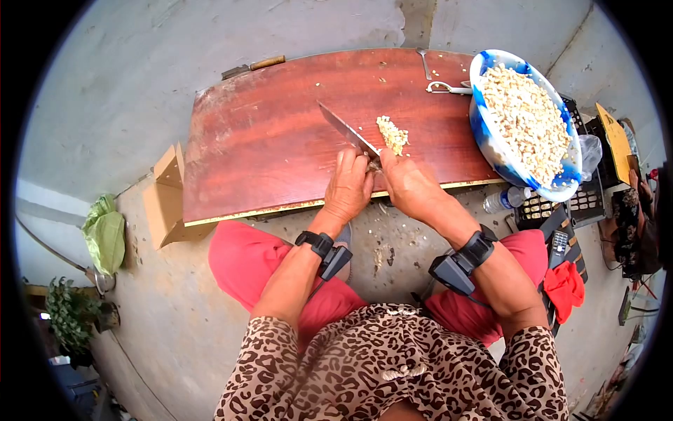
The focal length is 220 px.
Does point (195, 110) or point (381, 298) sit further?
point (381, 298)

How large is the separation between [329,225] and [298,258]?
76 mm

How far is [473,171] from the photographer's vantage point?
16.05 inches

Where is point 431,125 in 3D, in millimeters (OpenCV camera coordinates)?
(193, -203, 420)

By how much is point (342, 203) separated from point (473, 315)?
12.21 inches

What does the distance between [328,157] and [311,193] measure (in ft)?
0.268

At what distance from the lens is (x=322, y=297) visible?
0.394 meters

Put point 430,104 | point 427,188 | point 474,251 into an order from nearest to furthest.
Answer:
point 474,251 → point 427,188 → point 430,104

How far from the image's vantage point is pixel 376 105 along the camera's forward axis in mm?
426

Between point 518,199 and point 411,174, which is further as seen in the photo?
point 518,199

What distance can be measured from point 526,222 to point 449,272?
0.671 metres

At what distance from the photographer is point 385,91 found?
0.430 metres

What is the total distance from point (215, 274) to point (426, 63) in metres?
0.668

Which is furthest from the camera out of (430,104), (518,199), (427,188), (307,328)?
(518,199)

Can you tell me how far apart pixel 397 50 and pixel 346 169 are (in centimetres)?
39.8

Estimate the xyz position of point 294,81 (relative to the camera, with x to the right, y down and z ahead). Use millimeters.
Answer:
(-122, -331, 443)

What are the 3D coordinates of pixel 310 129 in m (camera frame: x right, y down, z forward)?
(-0.072, -0.187, 0.430)

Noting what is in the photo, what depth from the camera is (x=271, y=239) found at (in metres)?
0.345

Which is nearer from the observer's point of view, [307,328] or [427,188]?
[427,188]

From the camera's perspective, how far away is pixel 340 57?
44.5 centimetres

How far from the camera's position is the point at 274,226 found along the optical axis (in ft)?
2.343

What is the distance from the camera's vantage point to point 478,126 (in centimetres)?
35.5

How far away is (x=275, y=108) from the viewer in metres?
0.441
